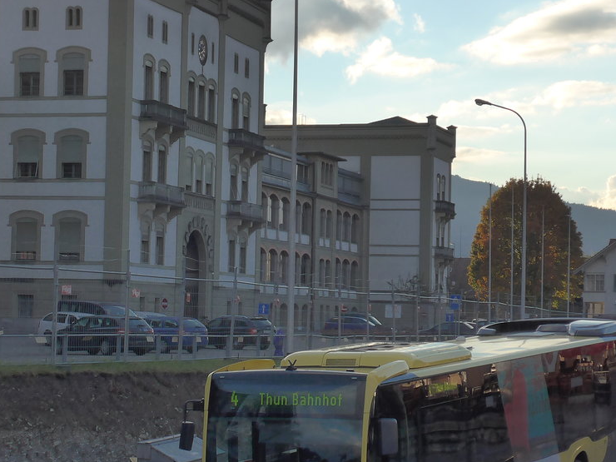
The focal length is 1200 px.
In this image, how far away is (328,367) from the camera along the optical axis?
1340 cm

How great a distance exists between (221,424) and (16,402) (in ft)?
45.3

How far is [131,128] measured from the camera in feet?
198

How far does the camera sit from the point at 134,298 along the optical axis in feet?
101

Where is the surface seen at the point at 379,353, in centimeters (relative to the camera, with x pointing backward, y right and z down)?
(-1374, 81, 140)

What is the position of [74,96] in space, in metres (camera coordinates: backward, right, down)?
(-60.22, -11.74, -6.74)

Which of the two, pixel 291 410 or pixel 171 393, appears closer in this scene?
pixel 291 410

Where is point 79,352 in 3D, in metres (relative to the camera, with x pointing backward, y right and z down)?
(-28.63, -5.48, 2.92)

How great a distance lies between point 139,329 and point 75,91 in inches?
1256

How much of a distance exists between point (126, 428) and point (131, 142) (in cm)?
3333

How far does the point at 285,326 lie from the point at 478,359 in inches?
943

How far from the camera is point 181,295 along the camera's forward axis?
106 feet

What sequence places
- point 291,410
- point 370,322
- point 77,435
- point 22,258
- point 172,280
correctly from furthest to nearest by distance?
point 22,258 → point 370,322 → point 172,280 → point 77,435 → point 291,410

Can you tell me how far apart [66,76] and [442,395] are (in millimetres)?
49236

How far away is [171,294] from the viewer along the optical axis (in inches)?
1289

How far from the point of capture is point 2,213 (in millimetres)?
60321

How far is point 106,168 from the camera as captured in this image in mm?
59776

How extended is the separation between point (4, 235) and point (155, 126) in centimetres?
945

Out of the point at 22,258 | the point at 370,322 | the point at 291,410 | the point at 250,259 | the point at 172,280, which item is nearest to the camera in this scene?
the point at 291,410

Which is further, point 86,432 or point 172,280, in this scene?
point 172,280

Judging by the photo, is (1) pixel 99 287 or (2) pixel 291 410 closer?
(2) pixel 291 410

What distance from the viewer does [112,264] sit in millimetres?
58424

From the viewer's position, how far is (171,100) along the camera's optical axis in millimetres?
63480
